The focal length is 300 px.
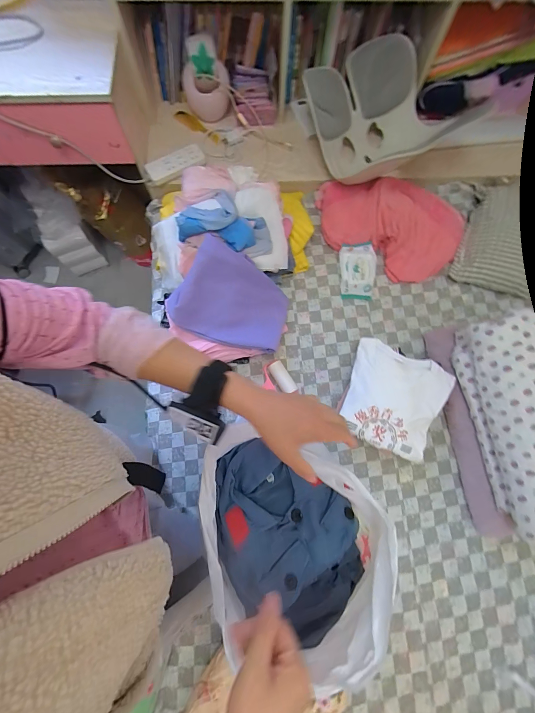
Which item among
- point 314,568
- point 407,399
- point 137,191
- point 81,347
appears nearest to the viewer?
point 81,347

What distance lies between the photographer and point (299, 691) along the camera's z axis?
9.87 inches

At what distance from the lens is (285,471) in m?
0.500

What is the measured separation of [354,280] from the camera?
0.954 m

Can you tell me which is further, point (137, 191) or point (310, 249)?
point (137, 191)

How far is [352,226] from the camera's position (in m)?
0.947

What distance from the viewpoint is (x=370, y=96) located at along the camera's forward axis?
3.100 ft

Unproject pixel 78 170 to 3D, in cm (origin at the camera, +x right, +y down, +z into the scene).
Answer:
(-63.3, -62.3, 100.8)

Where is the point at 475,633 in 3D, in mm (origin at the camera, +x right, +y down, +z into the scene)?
(502, 668, 723)

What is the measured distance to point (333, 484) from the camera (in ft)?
1.511

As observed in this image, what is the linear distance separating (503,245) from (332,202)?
21.39 inches

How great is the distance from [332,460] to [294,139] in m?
1.066

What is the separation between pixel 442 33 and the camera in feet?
2.794

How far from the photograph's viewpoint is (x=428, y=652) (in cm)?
70.8

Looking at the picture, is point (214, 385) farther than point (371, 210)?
No

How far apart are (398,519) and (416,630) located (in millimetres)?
242

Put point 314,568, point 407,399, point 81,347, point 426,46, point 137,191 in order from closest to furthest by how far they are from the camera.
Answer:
point 81,347 < point 314,568 < point 407,399 < point 426,46 < point 137,191

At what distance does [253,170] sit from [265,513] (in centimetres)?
89.8

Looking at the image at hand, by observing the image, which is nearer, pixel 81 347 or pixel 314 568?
pixel 81 347

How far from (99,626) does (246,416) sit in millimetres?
198

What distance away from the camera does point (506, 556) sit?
77.6 cm

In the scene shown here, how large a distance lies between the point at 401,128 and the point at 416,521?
1.233 m

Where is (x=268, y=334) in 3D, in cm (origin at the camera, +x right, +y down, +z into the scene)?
(0.3, -6.2, 82.8)
